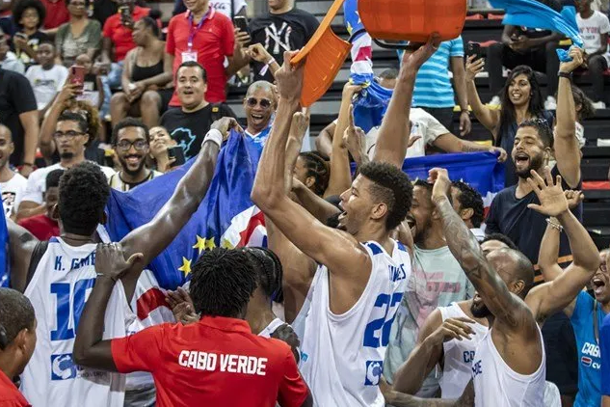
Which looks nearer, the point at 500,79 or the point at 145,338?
the point at 145,338

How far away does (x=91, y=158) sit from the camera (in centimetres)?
1011

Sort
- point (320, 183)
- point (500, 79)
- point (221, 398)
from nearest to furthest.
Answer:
point (221, 398) → point (320, 183) → point (500, 79)

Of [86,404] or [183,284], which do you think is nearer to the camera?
[86,404]

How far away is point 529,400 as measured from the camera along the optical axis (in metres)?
5.35

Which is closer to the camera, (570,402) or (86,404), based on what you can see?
(86,404)

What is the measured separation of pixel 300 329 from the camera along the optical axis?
6.00 meters

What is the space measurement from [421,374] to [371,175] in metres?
0.99

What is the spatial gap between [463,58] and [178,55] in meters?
2.56

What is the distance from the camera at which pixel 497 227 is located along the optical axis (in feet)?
26.1

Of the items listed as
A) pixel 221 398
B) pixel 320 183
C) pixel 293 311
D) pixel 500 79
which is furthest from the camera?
pixel 500 79

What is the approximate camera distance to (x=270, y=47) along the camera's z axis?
1092 centimetres

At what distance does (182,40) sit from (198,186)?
552cm

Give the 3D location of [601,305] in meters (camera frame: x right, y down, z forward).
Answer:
(1.64, 0.56, 6.89)

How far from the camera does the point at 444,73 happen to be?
1062 cm

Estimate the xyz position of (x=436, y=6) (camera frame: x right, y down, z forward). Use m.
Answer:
(0.56, -0.85, 5.33)

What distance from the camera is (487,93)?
1267 centimetres

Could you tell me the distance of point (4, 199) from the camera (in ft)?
27.2

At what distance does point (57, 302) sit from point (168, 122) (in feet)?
13.2

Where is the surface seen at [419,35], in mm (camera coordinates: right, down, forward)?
(504, -739, 5469)

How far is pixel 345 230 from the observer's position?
572 cm

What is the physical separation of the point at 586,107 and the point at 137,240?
5.28 meters

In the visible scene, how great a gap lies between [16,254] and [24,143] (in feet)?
13.1
